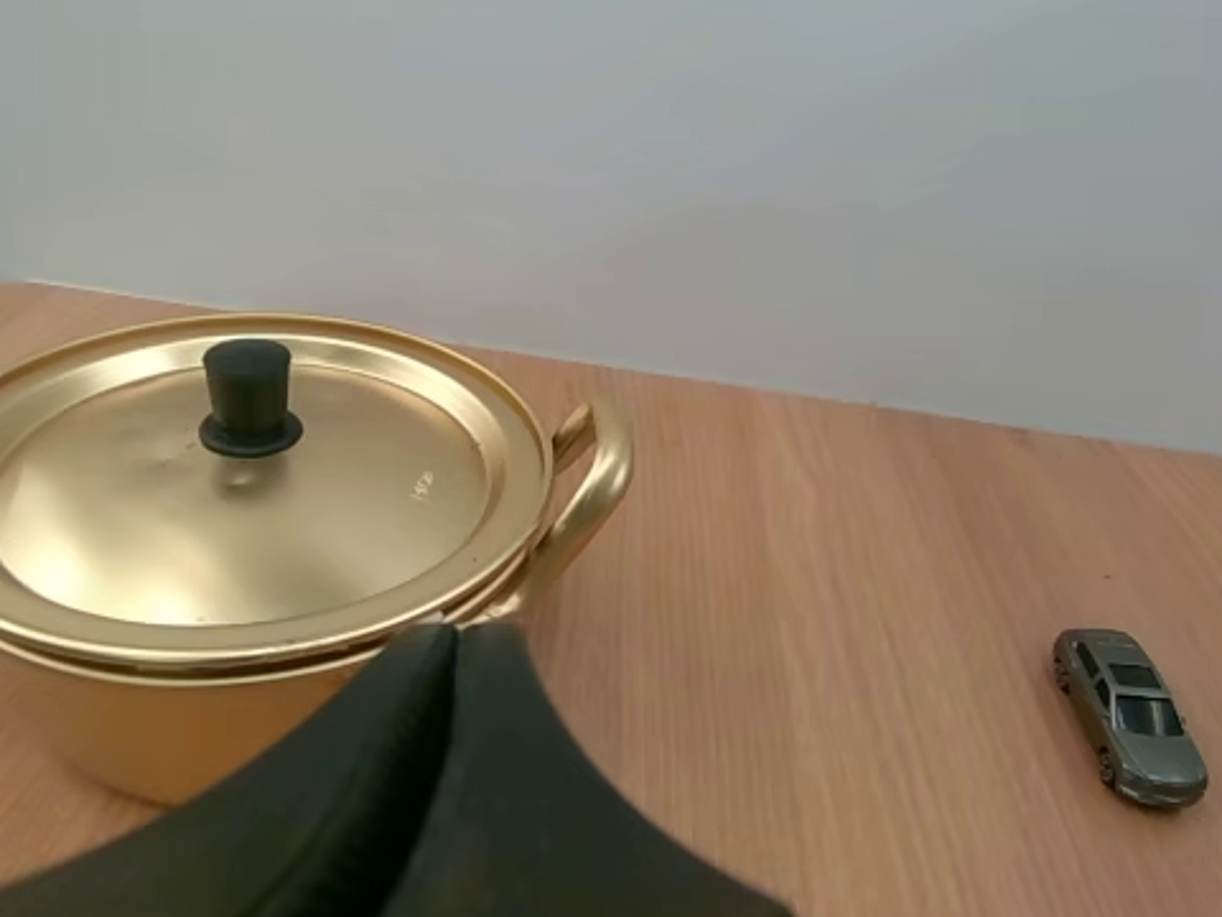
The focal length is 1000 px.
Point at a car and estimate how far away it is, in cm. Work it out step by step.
Location: (1149, 760)
Endpoints: (1086, 630), (1169, 805)
Size in the image = √((1169 − 1086)² + (805 − 630)²) = 194 px
Physical size ≈ 5.7 cm
Distance from the camera = focal length × physical size ÷ size in the image = 1000 × 5.7 ÷ 194 = 29.4 cm
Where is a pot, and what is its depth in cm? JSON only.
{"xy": [182, 518], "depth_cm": 23.8}
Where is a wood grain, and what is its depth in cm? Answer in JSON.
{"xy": [798, 645], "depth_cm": 33.0}
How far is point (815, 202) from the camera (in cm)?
44.9
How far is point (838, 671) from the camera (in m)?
0.321
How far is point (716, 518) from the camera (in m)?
0.387
